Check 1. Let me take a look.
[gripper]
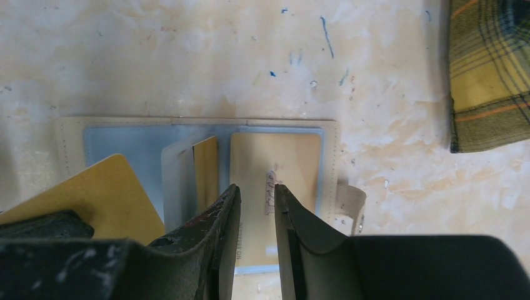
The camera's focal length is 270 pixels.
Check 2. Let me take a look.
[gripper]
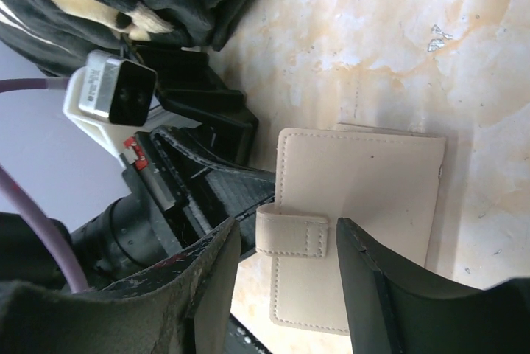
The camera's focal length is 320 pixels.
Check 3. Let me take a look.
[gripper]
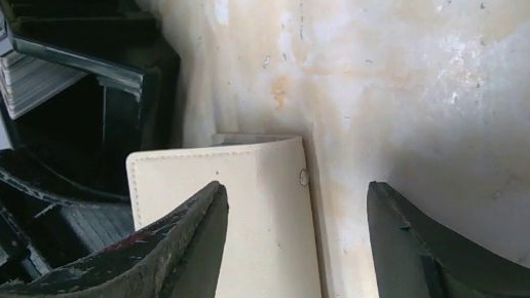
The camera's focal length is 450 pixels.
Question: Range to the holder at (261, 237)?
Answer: 0.175m

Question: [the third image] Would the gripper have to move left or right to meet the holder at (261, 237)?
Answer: left

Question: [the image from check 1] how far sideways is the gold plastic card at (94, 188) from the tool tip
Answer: left 0.053m

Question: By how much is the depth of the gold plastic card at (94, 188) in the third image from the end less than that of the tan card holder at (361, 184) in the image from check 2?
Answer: 0.064m

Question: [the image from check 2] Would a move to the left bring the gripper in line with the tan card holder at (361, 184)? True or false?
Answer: false

